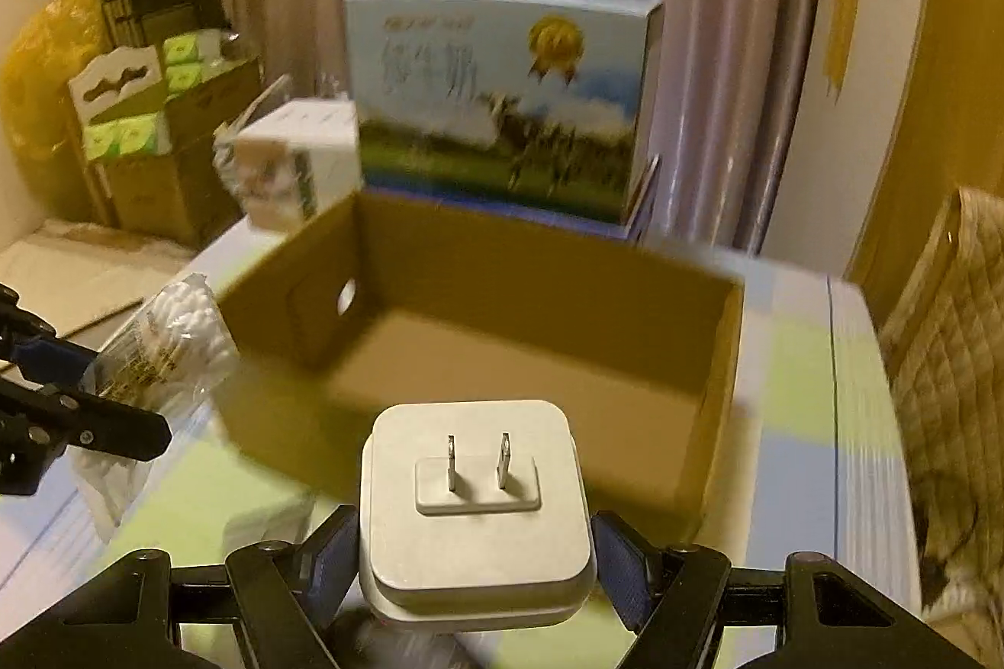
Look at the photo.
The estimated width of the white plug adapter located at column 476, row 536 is 49 mm.
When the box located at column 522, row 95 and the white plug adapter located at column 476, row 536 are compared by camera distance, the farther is the box.
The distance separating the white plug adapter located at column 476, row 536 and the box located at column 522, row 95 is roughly 445 mm.
